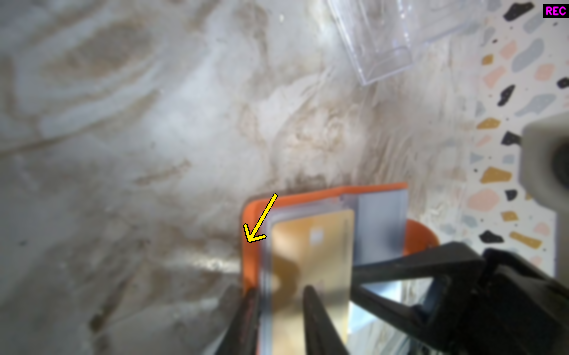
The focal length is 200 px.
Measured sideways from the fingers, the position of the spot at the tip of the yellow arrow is 14 millimetres to the left.
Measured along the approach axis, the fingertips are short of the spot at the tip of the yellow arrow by 11 millimetres.
